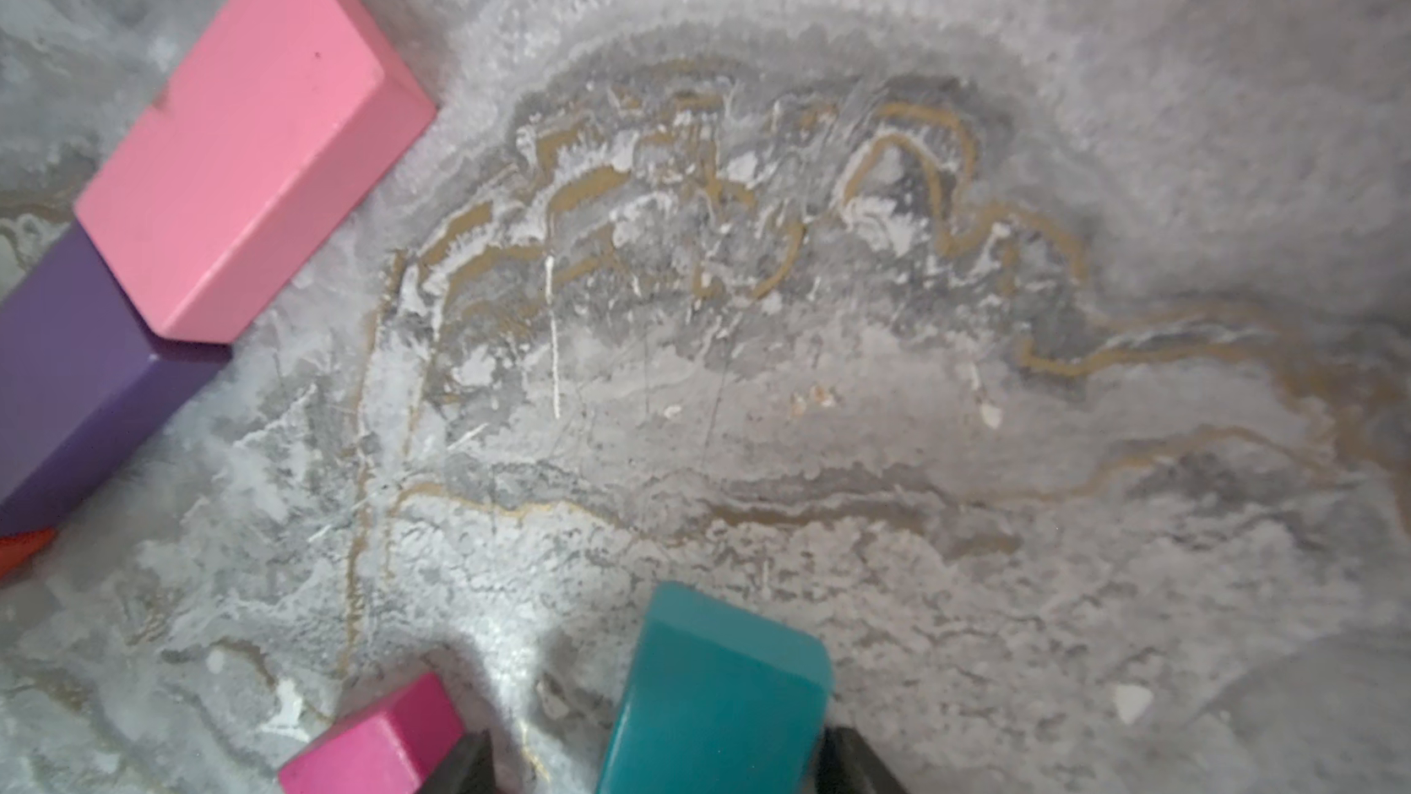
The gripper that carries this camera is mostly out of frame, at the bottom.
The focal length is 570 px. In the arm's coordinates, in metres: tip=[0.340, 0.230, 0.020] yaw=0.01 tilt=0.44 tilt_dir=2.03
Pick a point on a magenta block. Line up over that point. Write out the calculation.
Magenta block: at (351, 779)
Spot straight below the gripper: (664, 766)
Offset right in the image ≈ -0.054 m
Offset up in the image ≈ -0.004 m
Image right, in the arm's axes = (cos(yaw), sin(yaw)) = (cos(0.01), sin(0.01)) = (1.000, 0.010)
Image up, in the arm's axes = (-sin(yaw), cos(yaw)) = (-0.010, 1.000)
Move = offset right · image right + offset up · image up = -0.054 · (1.000, 0.010) + (-0.004) · (-0.010, 1.000) = (-0.054, -0.005) m
New position = tip + move = (0.340, 0.230) + (-0.054, -0.005) = (0.286, 0.225) m
Length of the move = √((-0.054)² + (-0.005)²) = 0.054 m
Lined up before moving (within 0.02 m)? 0.054 ≥ 0.02, so no
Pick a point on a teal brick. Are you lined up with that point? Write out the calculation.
Teal brick: at (723, 709)
Spot straight below the gripper: (664, 766)
Offset right in the image ≈ 0.010 m
Offset up in the image ≈ 0.016 m
Image right, in the arm's axes = (cos(yaw), sin(yaw)) = (cos(0.01), sin(0.01)) = (1.000, 0.010)
Image up, in the arm's axes = (-sin(yaw), cos(yaw)) = (-0.010, 1.000)
Move = offset right · image right + offset up · image up = 0.010 · (1.000, 0.010) + 0.016 · (-0.010, 1.000) = (0.010, 0.016) m
New position = tip + move = (0.340, 0.230) + (0.010, 0.016) = (0.350, 0.246) m
Length of the move = √(0.010² + 0.016²) = 0.019 m
Lined up (within 0.02 m)? 0.019 < 0.02, so yes
